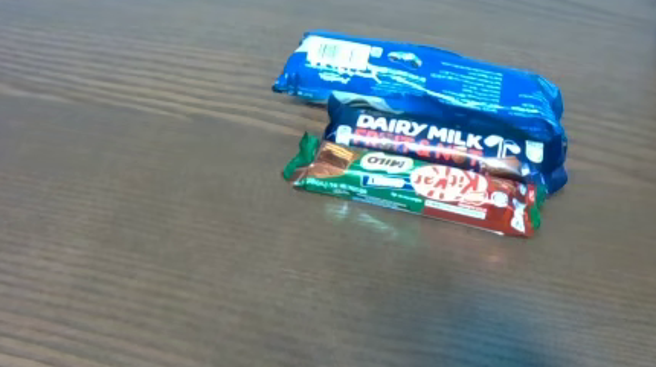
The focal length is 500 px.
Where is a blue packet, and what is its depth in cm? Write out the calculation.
Pixel: (430, 82)
Opposite edges: (301, 44), (566, 141)
Size in pixels = √((566 - 301)² + (141 - 44)²) = 282 px
True size ≈ 16.7 cm
Depth = focal length · true size / size in pixels = 500 · 16.7 / 282 = 29.6 cm
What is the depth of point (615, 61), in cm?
38.1
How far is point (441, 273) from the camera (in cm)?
25.2
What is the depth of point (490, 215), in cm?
26.2
